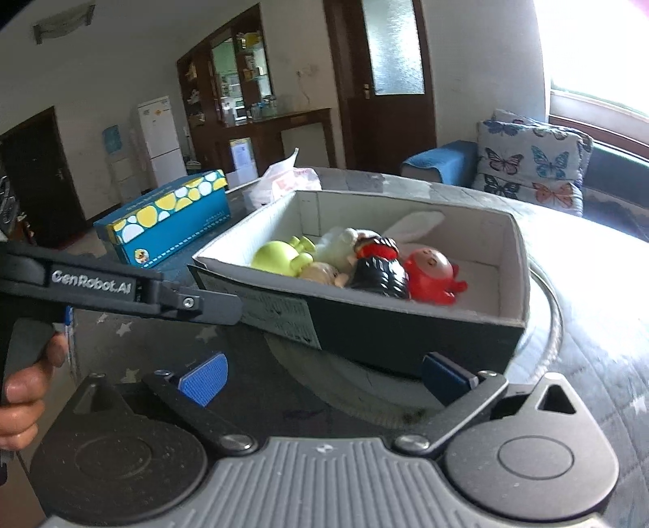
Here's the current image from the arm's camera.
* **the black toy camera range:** 0.23 m
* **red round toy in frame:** 1
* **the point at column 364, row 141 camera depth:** 2.45 m
